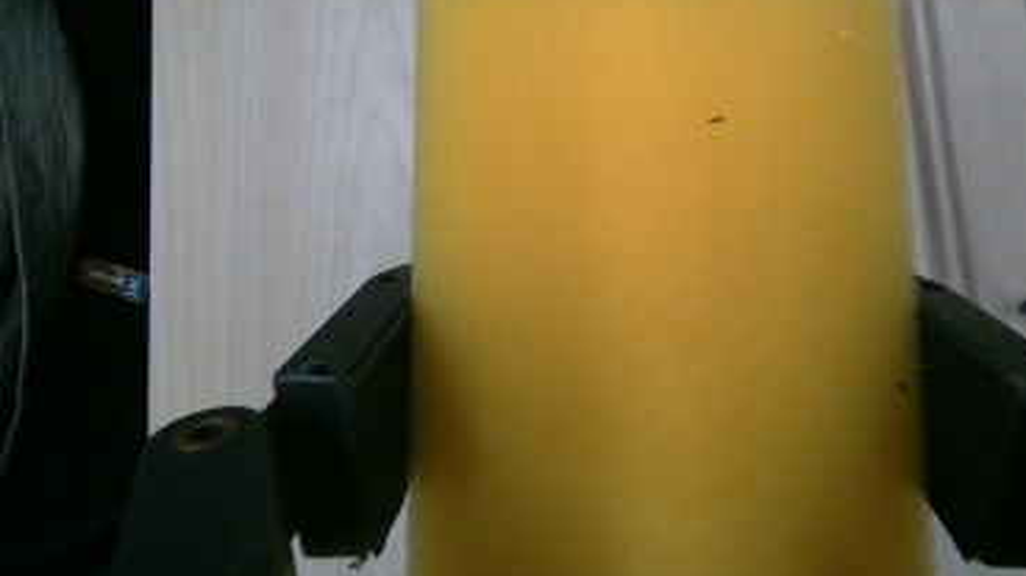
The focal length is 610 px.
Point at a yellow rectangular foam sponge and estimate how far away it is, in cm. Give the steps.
Pixel: (665, 265)
Edges: (415, 264), (910, 264)
Apparent size = 910 - 415 = 495 px
Physical size ≈ 6.7 cm
Distance = focal length × physical size / apparent size = 610 × 6.7 / 495 = 8.3 cm
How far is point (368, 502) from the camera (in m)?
0.070
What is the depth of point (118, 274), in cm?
27.9
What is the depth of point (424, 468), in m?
0.080
